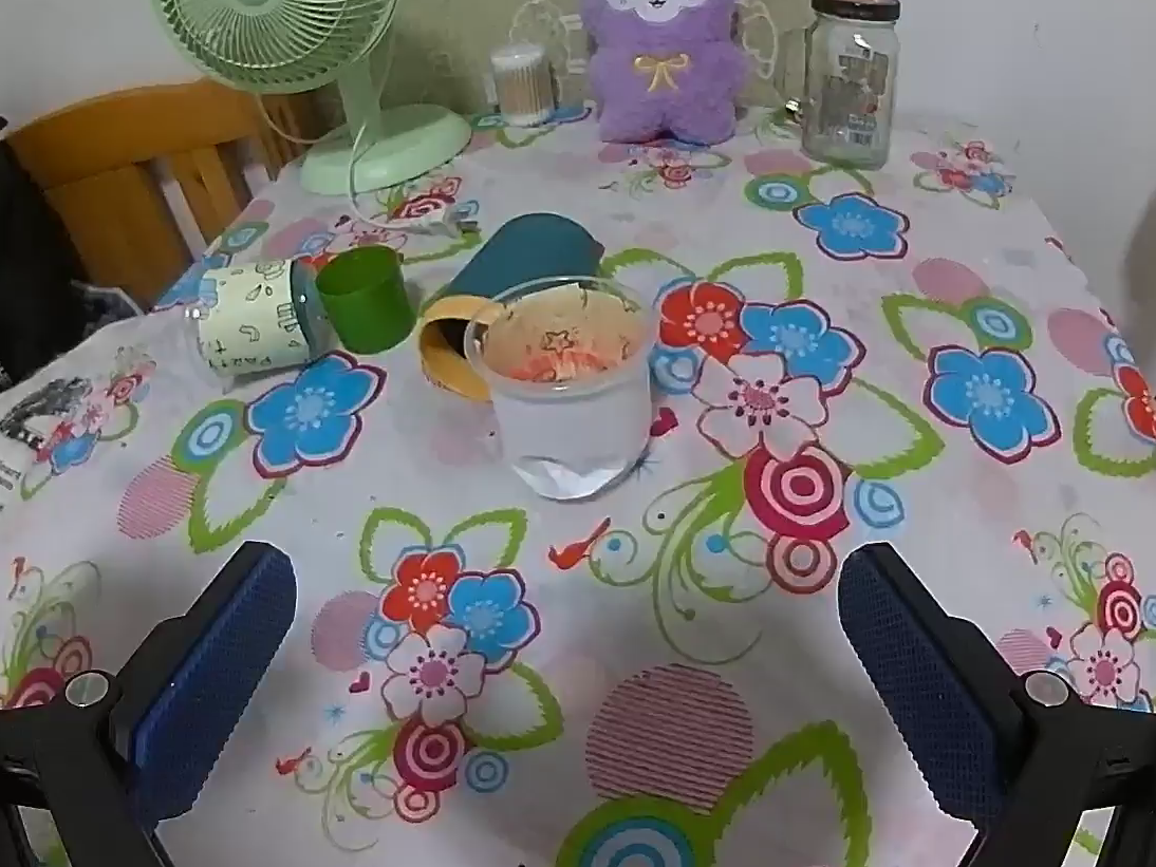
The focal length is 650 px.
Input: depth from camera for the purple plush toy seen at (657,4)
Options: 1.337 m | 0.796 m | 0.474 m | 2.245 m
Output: 0.474 m
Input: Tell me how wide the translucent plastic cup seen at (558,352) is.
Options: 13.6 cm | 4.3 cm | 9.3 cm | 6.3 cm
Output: 6.3 cm
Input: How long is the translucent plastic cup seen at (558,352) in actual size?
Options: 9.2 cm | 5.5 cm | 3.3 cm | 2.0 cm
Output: 9.2 cm
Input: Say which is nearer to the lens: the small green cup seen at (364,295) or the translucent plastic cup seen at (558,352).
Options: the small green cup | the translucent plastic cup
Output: the translucent plastic cup
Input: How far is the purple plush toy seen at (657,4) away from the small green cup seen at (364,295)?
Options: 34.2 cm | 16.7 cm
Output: 34.2 cm
